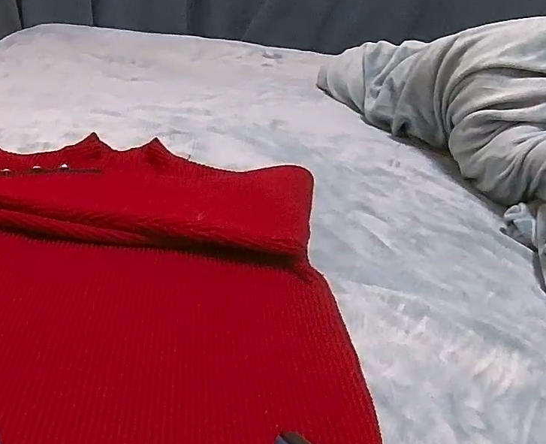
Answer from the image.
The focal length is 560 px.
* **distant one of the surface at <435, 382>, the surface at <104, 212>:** surface at <104, 212>
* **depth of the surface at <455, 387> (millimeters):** 484
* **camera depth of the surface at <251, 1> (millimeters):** 1536
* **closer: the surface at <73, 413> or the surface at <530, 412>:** surface at <73, 413>
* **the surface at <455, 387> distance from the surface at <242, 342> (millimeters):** 203
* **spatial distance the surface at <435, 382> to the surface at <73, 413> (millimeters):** 315
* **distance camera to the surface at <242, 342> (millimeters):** 467
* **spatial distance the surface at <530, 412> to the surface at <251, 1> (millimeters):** 1362
